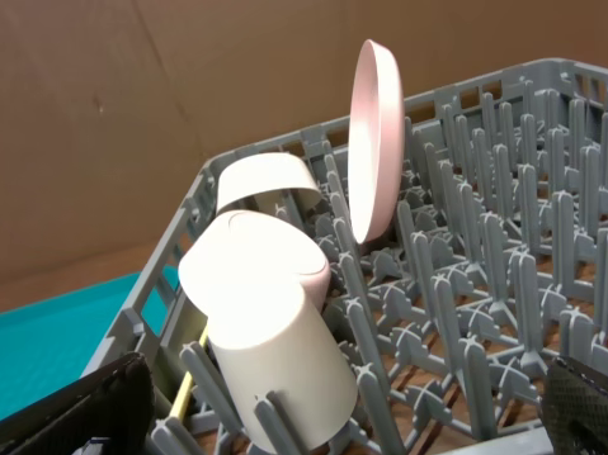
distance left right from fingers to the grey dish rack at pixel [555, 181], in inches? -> The side offset from the fingertips to the grey dish rack works out to 8 in right.
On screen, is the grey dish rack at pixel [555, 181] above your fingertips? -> Yes.
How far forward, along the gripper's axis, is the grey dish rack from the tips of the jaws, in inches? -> The grey dish rack lies ahead of the gripper tips, along the gripper axis, by 13 in.
